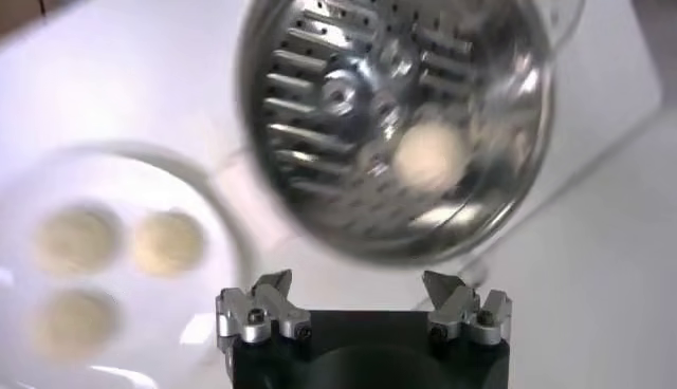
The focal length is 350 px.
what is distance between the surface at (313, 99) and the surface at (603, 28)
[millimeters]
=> Roughly 576 millimeters.
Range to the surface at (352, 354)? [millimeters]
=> The camera is 131 millimeters from the surface at (352, 354).
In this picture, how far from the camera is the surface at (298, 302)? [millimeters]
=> Maybe 502 millimeters.
